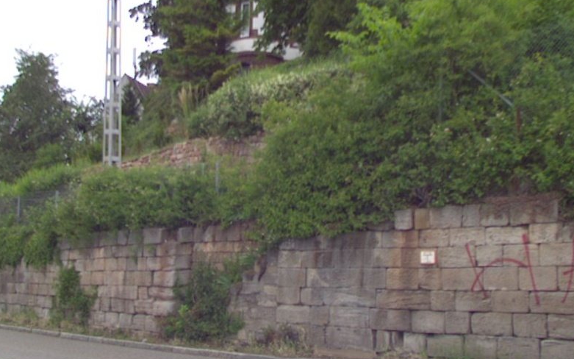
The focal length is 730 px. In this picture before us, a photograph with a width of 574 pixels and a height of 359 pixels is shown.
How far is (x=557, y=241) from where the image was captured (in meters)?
9.73

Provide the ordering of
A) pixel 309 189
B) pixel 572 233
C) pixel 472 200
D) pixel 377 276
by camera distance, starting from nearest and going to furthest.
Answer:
pixel 572 233
pixel 472 200
pixel 377 276
pixel 309 189

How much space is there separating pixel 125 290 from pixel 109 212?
1759 mm

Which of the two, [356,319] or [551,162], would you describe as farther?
[356,319]

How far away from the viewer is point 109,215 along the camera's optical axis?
16.0 metres

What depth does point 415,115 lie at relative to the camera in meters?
12.1

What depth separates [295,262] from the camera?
40.6 feet

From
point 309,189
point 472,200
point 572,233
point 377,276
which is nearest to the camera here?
point 572,233

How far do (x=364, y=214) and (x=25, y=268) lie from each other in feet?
38.2

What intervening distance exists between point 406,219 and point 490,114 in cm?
184

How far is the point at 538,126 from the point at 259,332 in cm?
552

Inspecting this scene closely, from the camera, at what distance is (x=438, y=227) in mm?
10745

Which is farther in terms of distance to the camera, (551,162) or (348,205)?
(348,205)

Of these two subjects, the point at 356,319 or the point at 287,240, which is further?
the point at 287,240

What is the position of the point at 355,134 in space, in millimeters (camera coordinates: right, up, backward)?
(1044, 670, -11762)

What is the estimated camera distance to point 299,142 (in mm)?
12552

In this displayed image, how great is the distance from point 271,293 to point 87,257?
6163 mm

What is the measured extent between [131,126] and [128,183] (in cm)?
3057

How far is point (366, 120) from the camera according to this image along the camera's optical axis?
467 inches

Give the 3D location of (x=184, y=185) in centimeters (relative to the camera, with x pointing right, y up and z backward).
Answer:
(-210, -13, -1487)

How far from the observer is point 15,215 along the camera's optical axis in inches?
826

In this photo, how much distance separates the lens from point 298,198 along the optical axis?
12.4m

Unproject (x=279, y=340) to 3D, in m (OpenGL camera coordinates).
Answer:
(-0.14, -2.66, -12.32)
